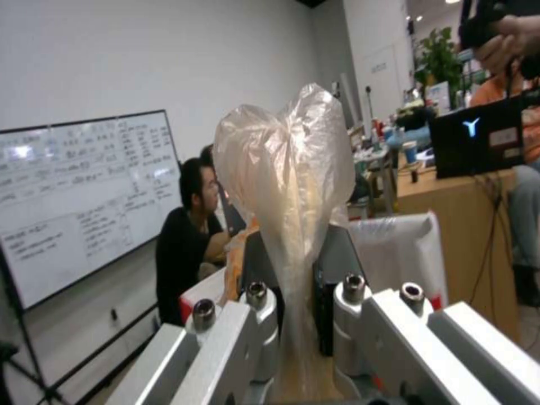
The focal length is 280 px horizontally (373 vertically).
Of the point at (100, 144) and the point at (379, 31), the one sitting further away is the point at (379, 31).
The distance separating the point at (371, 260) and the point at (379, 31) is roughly 6.20 m.
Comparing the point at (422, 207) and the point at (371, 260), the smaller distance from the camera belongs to the point at (371, 260).
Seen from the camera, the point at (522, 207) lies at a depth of 1.41 m.
